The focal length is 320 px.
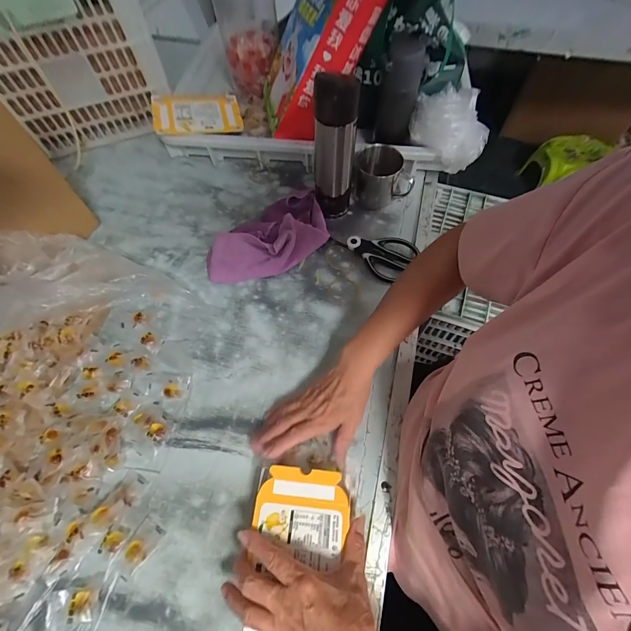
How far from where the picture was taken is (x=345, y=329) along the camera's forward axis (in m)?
0.489

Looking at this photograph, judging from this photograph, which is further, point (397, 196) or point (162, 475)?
point (397, 196)

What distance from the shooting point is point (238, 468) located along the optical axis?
406 mm

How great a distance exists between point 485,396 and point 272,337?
31.3cm

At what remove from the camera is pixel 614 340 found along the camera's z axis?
200mm

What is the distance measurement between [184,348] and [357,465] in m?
0.301

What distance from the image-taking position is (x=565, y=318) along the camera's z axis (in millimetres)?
228

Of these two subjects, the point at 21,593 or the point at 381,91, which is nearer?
the point at 21,593

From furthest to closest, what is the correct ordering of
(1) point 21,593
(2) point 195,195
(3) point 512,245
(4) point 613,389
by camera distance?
(2) point 195,195
(1) point 21,593
(3) point 512,245
(4) point 613,389

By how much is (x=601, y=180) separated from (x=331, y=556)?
41.0cm

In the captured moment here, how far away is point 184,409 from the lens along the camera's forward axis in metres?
0.445

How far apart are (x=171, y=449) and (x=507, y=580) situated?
38.1cm

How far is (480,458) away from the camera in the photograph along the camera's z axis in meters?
0.254

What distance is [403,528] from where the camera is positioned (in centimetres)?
35.8

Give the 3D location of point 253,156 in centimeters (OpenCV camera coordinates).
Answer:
(-13.4, -34.5, 68.8)

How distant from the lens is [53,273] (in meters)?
0.502

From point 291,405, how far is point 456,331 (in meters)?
0.554

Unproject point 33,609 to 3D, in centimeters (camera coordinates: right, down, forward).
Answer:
(-30.6, 31.9, 34.4)

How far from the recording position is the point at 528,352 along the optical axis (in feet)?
0.800

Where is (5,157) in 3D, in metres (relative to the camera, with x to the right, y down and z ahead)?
(-0.467, -0.238, 0.477)

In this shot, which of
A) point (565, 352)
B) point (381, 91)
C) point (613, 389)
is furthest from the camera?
point (381, 91)

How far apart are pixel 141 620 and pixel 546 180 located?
182.7 centimetres

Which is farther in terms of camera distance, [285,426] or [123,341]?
[123,341]
